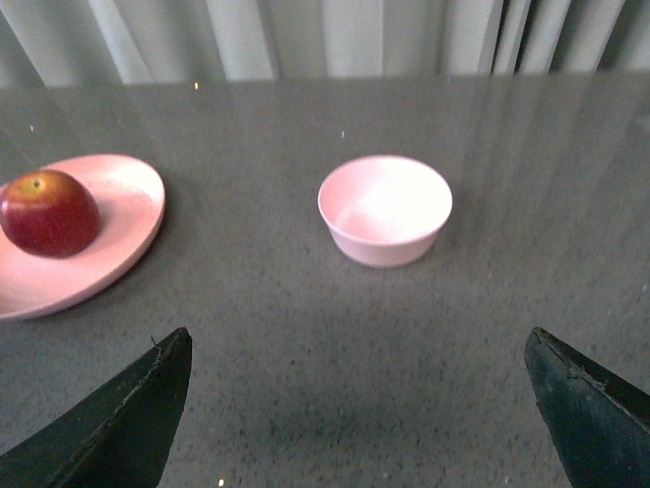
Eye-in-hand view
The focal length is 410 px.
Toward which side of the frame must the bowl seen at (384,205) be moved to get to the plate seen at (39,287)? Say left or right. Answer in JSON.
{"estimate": "left"}

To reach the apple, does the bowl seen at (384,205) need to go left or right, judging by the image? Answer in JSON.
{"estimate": "left"}

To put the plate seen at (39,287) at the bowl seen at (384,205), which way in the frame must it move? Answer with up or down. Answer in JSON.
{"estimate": "up"}

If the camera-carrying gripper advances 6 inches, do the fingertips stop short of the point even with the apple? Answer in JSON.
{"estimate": true}

